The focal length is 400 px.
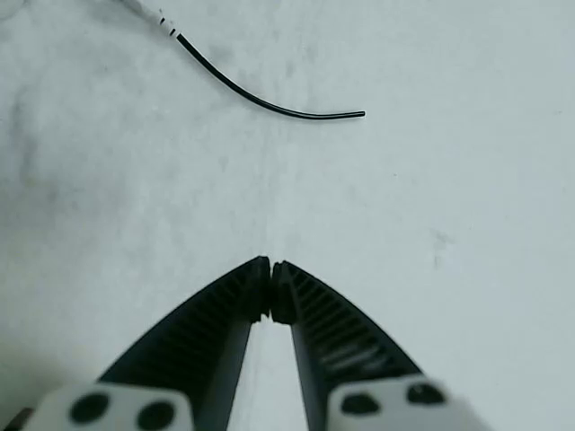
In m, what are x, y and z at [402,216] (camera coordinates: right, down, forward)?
(0.070, 0.001, 0.266)

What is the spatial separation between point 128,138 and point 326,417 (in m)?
0.18

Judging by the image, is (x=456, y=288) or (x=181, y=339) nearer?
(x=181, y=339)

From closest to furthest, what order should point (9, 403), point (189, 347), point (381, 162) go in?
point (189, 347) < point (9, 403) < point (381, 162)

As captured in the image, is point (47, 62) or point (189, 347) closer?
point (189, 347)

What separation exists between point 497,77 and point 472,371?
213 millimetres

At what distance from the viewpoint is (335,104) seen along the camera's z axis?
0.836 ft

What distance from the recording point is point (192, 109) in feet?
0.73

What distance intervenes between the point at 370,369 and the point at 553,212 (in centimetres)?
29.4

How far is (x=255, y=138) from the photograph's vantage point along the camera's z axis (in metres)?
0.23

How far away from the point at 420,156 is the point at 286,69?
0.349 feet

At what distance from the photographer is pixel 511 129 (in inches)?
11.98

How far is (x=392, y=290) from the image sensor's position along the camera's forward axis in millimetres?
261

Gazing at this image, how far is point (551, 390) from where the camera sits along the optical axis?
0.994ft

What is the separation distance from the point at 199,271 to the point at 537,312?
25.0cm

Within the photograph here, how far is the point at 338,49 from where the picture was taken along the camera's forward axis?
0.26m

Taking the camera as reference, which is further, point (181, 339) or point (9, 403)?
point (9, 403)

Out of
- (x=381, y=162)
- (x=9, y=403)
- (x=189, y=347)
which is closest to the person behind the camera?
(x=189, y=347)

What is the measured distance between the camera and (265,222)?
234mm

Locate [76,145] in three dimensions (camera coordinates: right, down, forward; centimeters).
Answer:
(-10.9, -3.5, 20.3)

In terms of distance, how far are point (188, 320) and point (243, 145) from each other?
146mm

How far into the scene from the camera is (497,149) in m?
0.30

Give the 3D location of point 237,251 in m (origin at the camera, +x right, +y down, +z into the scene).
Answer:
(-0.032, 0.020, 0.227)
